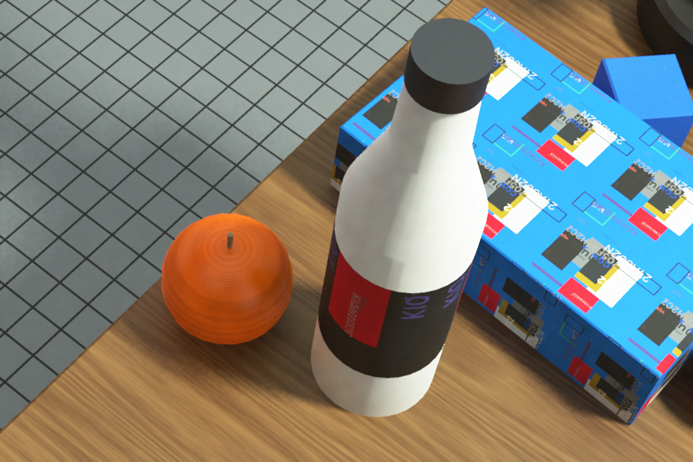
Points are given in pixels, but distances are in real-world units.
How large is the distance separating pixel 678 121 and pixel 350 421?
9.31 inches

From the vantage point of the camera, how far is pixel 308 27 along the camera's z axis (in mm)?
1626

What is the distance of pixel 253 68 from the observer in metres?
1.586

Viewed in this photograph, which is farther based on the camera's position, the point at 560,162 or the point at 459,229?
the point at 560,162

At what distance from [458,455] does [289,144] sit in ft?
2.902

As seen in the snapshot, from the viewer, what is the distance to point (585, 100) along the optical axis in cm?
73.8

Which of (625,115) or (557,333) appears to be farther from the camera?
(625,115)

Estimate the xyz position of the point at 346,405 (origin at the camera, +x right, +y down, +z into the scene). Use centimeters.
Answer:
(0.0, 8.2, 68.2)

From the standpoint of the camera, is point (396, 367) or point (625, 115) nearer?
point (396, 367)

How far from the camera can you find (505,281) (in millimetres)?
695

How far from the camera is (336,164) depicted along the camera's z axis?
2.422 ft

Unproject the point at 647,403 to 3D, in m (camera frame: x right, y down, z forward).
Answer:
(0.144, 0.083, 0.698)

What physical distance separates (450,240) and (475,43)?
0.089m

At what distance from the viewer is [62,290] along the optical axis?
1411 millimetres

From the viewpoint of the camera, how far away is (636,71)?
0.766 m

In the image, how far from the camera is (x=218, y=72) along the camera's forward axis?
1.578 metres

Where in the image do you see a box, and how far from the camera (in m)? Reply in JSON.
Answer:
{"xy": [572, 221], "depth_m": 0.696}

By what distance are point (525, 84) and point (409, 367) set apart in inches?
6.89
